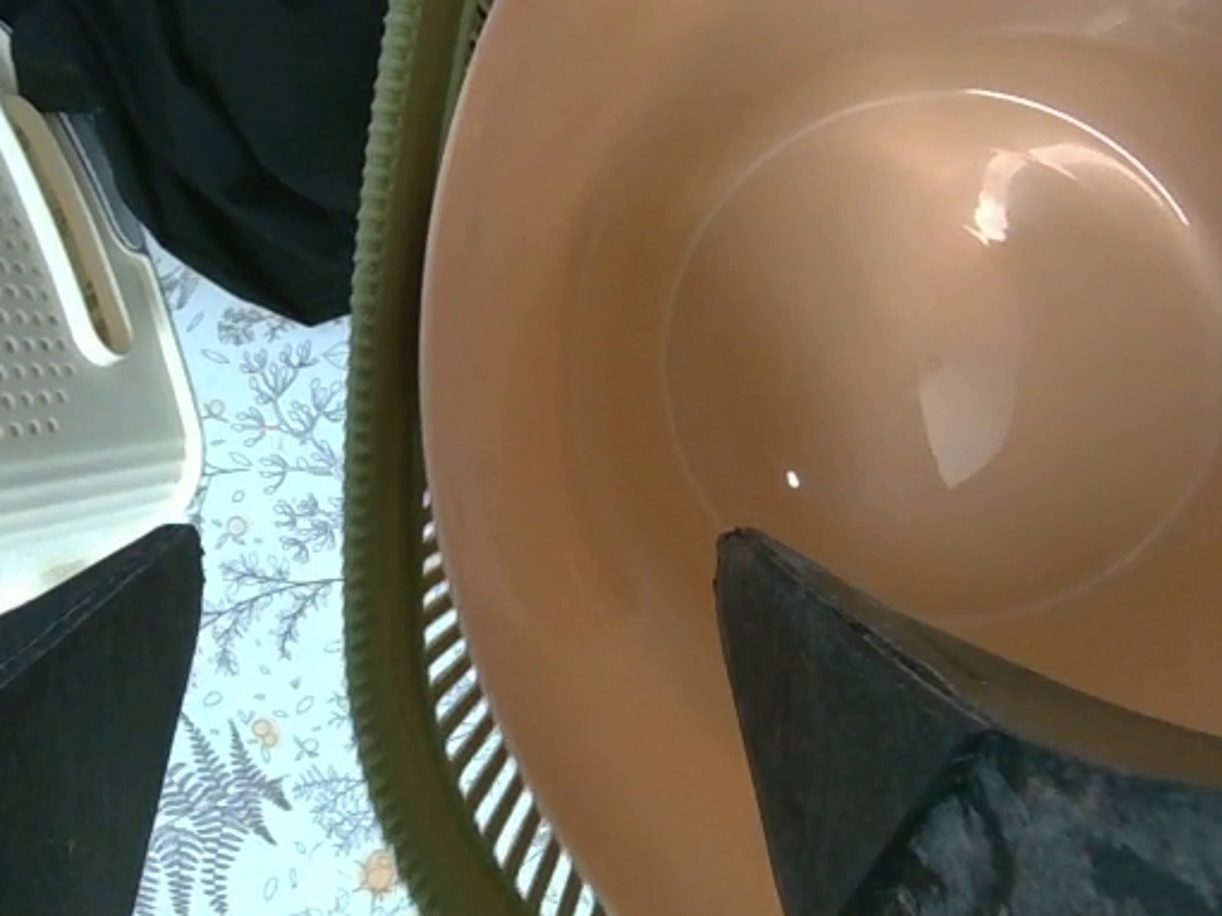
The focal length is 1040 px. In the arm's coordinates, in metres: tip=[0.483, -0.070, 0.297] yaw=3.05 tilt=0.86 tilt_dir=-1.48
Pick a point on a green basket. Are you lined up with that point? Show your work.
Green basket: at (512, 910)
Going straight down, the gripper lands at: (456, 545)
Error right in the picture ≈ 0.009 m
Error up in the picture ≈ -0.051 m
Picture right, in the arm's axes = (cos(yaw), sin(yaw)) = (cos(3.05), sin(3.05)) = (-0.996, 0.091)
Picture up, in the arm's axes = (-sin(yaw), cos(yaw)) = (-0.091, -0.996)
Move = error right * picture right + error up * picture up = 0.009 * (-0.996, 0.091) + (-0.051) * (-0.091, -0.996) = (-0.004, 0.052) m
Target = tip + move = (0.483, -0.070) + (-0.004, 0.052) = (0.479, -0.018) m
Distance to move = sqrt((-0.004)^2 + 0.052^2) = 0.052 m
Lined up (within 0.02 m)? 0.052 >= 0.02, so no
